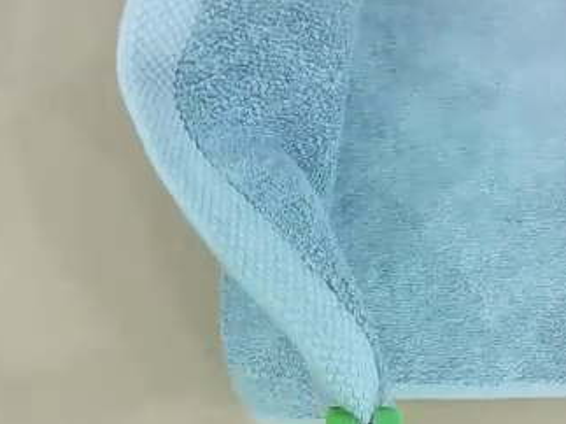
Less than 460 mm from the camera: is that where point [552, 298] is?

yes

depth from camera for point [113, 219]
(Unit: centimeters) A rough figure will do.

~26 cm

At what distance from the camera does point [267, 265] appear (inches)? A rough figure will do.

~6 in

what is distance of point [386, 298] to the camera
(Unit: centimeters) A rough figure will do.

~26 cm

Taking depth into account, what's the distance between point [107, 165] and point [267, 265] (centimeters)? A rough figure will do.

~13 cm

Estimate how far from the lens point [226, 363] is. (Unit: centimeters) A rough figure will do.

~27 cm

